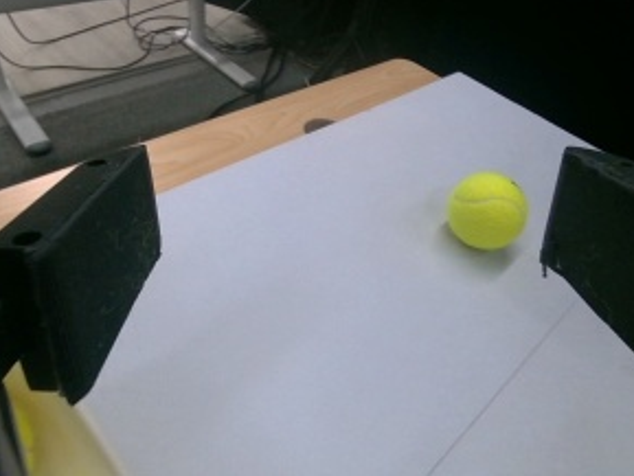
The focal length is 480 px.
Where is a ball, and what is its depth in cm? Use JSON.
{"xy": [488, 211], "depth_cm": 38.5}
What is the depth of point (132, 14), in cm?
227.0
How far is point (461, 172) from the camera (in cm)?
51.0
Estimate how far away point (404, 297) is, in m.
0.37
